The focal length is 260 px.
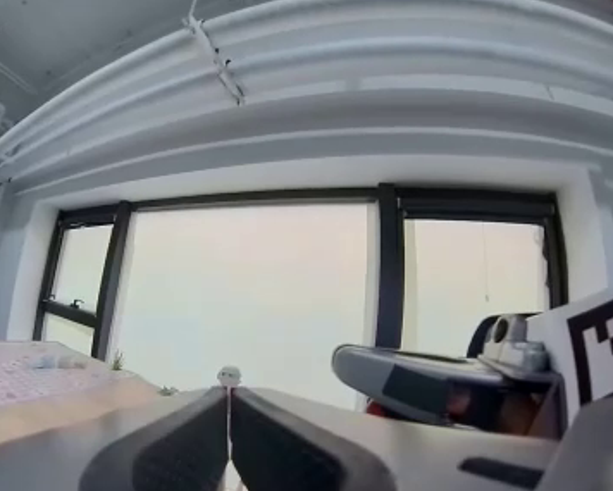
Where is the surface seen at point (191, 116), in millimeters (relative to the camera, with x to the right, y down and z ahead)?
(-537, -664, 1143)

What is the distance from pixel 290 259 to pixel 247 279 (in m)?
0.263

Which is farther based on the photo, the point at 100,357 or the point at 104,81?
the point at 100,357

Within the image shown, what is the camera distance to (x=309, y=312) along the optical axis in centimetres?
130.9

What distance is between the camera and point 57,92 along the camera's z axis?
1.622 metres

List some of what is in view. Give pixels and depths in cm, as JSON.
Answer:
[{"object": "table", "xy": [31, 419], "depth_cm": 34.7}]

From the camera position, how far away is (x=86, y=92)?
822 millimetres

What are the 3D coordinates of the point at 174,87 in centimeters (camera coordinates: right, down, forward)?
(-53.5, -71.9, 94.9)

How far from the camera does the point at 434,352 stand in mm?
1178

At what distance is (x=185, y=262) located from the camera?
1472 millimetres

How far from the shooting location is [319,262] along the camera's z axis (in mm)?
1370

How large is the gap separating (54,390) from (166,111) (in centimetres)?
128.7

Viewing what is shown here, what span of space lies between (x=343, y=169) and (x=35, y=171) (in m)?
2.552

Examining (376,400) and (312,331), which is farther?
(312,331)

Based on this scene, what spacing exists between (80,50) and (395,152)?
2873 millimetres

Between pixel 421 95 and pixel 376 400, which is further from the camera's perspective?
pixel 421 95

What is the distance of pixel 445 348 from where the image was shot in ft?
3.860

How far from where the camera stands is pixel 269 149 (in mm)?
1178
